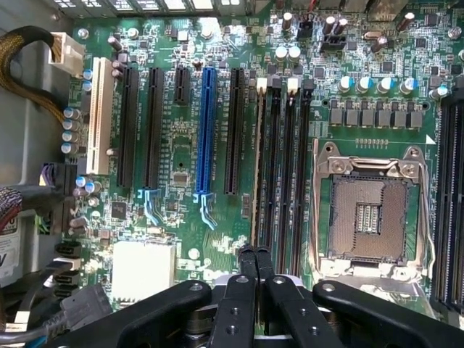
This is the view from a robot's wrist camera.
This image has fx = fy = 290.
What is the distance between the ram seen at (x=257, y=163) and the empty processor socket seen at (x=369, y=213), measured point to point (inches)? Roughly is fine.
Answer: 3 inches
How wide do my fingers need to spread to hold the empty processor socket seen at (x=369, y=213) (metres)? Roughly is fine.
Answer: Around 0.05 metres across.
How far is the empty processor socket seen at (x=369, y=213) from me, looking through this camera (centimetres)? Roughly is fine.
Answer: Looks like 19 centimetres.
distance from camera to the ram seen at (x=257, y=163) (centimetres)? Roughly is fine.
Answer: The depth is 20 centimetres.
